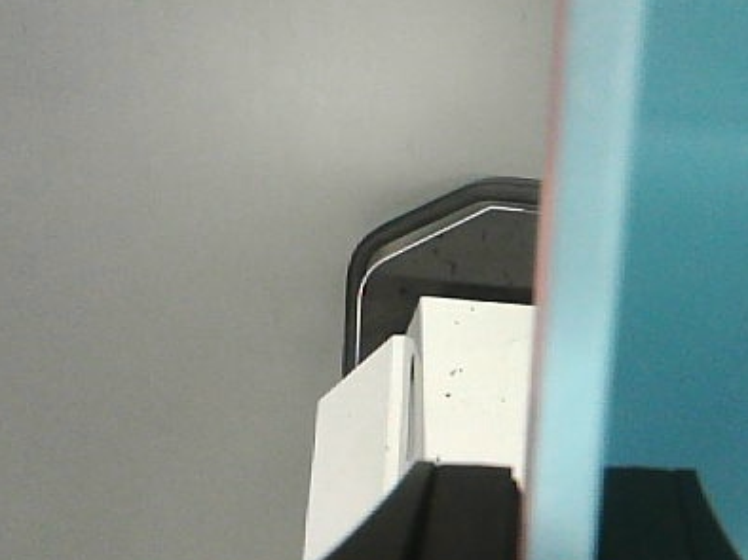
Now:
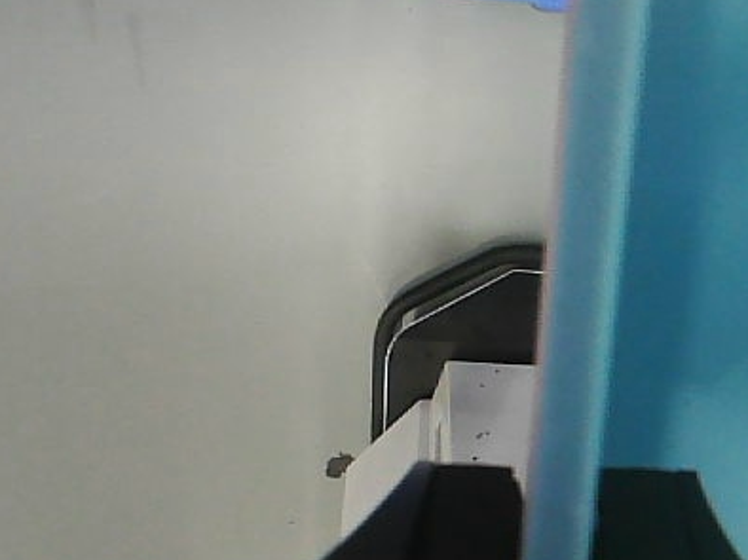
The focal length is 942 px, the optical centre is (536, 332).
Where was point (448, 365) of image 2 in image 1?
[423, 301]
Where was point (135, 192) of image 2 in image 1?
[97, 111]
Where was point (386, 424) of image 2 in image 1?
[359, 355]
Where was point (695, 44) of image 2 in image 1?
out of view
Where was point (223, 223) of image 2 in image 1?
[188, 146]
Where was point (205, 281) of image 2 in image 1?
[170, 206]
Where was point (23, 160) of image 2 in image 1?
out of view
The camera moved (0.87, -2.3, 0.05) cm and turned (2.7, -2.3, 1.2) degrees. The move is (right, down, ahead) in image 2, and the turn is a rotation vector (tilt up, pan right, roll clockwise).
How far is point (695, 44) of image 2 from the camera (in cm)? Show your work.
Same point in image 1: out of view, so can't triangulate
Estimated depth ≈ 14.9 cm
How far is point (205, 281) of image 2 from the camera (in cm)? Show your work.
Same point in image 1: (170, 206)
Lens distortion: small
Corrected for the turn = (170, 206) rotated by (-2.7, 2.3, -1.2) degrees = (213, 260)
Shift in y = 260 − 281 = -21 px
Pixels from centre = 260 − 332 = -72 px
Depth = (focal length × move down − pixels from centre × move ahead) ÷ shift = (942 × (-2.3) − (-72) × 0.05) ÷ (-21) = (-2166.6 − (-3.6)) ÷ (-21) = -2163 ÷ (-21) = 103.0 cm
